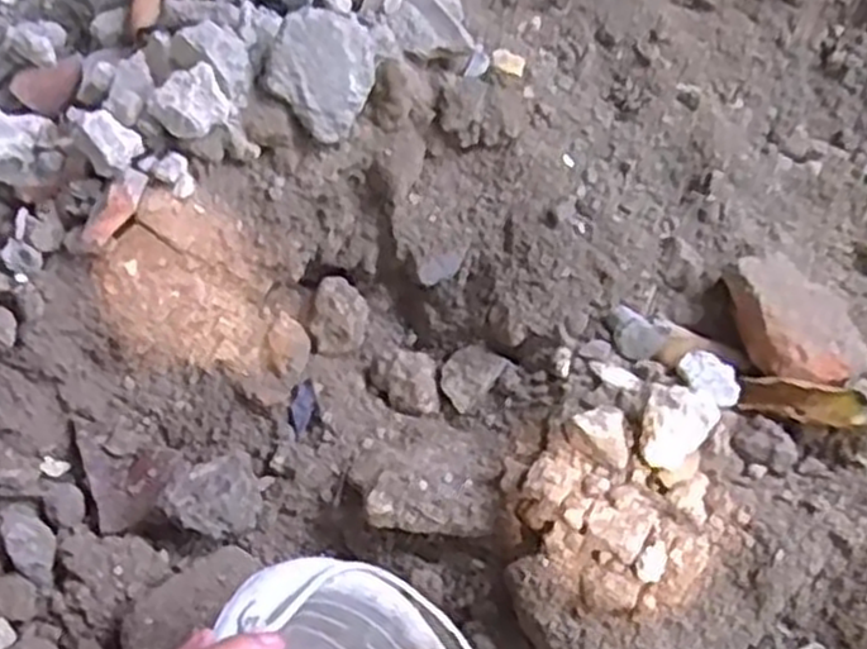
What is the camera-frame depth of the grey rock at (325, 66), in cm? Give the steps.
Edge pixels: (364, 24), (308, 134)
Real size across the view ≈ 8.1 cm
Size in pixels = √((364 − 308)² + (134 − 24)²) = 123 px
Focal length ≈ 930 px
Depth = focal length × real size / size in pixels = 930 × 8.1 / 123 = 61.2 cm
